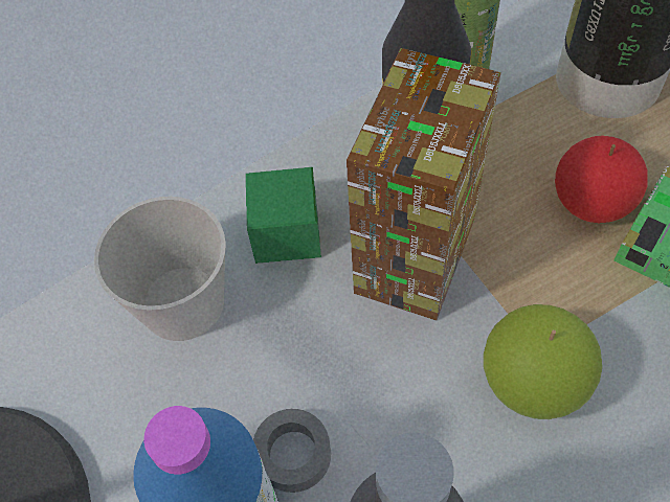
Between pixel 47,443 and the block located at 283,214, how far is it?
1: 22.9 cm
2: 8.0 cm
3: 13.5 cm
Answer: 1
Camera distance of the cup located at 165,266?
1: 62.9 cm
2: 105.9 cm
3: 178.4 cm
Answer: 1
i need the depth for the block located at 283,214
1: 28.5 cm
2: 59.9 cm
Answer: 2
